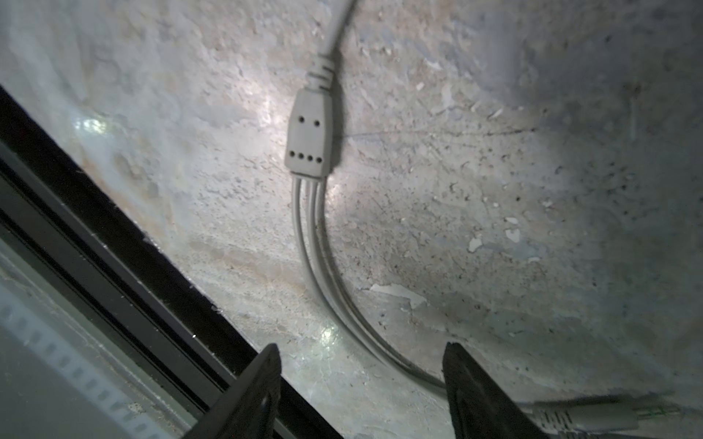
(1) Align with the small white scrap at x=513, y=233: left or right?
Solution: right
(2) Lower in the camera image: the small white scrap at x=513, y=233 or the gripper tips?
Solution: the gripper tips
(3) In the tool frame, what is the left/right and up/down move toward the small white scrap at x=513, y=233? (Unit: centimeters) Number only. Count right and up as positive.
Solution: (5.4, 4.4)
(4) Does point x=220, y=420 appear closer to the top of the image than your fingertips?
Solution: no
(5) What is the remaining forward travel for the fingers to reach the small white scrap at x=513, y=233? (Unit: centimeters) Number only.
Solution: 1.2
